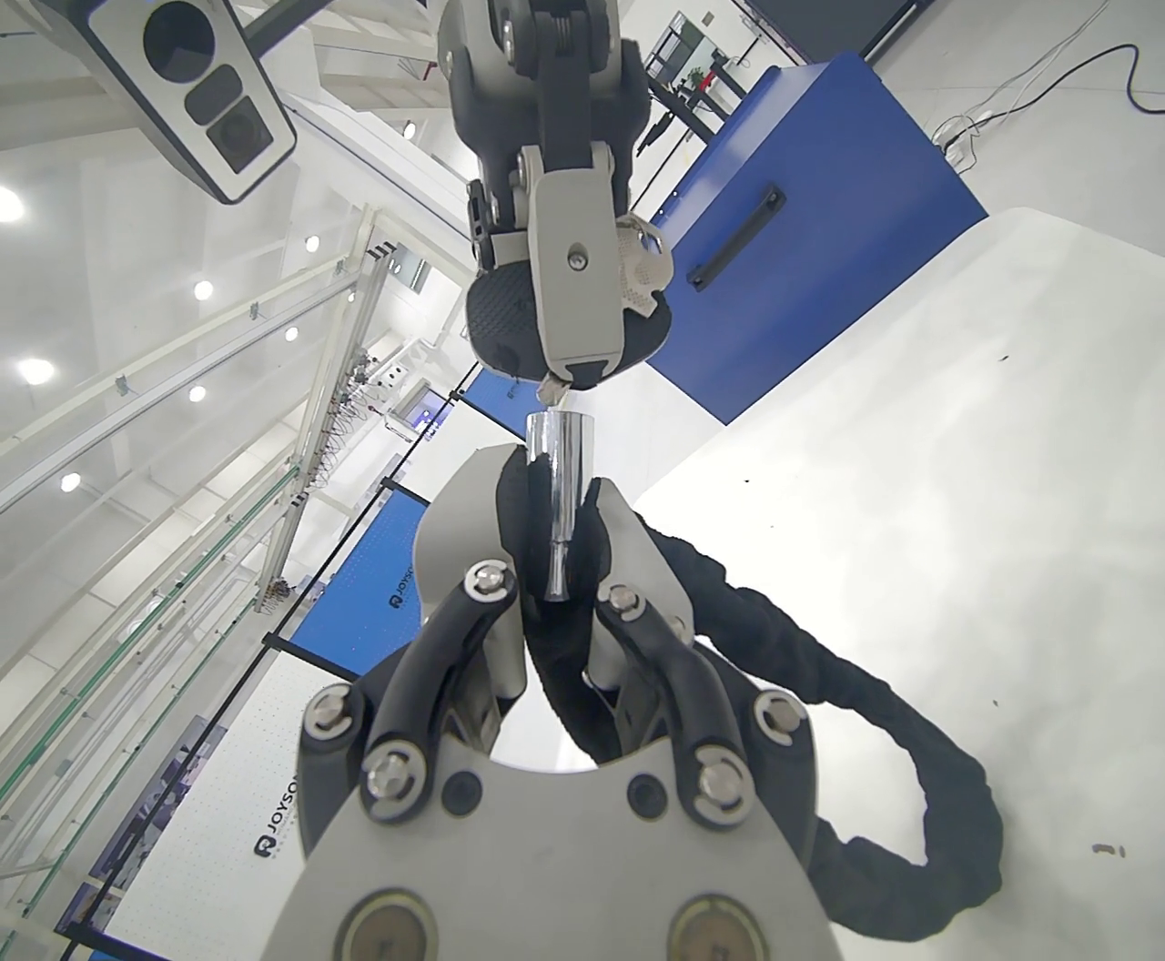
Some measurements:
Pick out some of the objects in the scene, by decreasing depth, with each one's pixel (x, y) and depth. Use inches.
1. blue partition panel: [509, 400]; 201.0 in
2. white partition panel: [464, 430]; 175.3 in
3. blue partition panel: [369, 609]; 117.4 in
4. white partition panel: [645, 426]; 106.1 in
5. white partition panel: [215, 884]; 74.0 in
6. blue metal cabinet: [819, 196]; 19.1 in
7. white camera device: [190, 76]; 3.8 in

